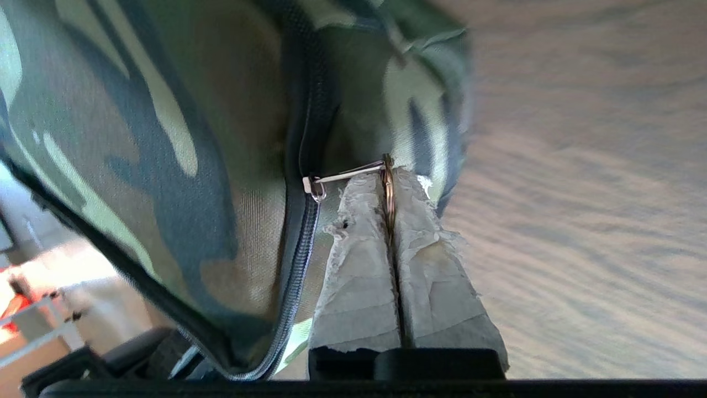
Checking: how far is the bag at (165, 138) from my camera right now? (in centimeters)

17.6 centimeters.

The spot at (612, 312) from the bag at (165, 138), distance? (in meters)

0.289 meters.

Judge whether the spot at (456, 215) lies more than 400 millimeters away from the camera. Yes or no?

No.

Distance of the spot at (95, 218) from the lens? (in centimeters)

24.4 centimeters.

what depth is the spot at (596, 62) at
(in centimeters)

18.9 centimeters.

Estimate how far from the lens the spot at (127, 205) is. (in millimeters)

218 millimeters.

